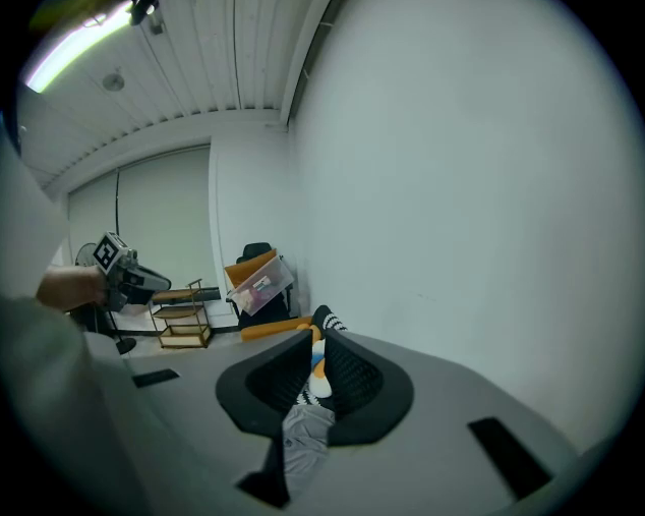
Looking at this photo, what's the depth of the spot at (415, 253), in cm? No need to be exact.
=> The camera is separated from the spot at (415, 253) by 39 cm.
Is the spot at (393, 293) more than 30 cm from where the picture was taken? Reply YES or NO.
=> YES
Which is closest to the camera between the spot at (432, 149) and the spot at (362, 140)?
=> Out of the spot at (432, 149) and the spot at (362, 140), closest to the camera is the spot at (432, 149).
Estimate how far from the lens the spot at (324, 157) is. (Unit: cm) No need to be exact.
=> Seen from the camera, the spot at (324, 157) lies at a depth of 91 cm.
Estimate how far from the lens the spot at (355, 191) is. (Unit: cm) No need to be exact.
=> From the lens, the spot at (355, 191) is about 64 cm away.
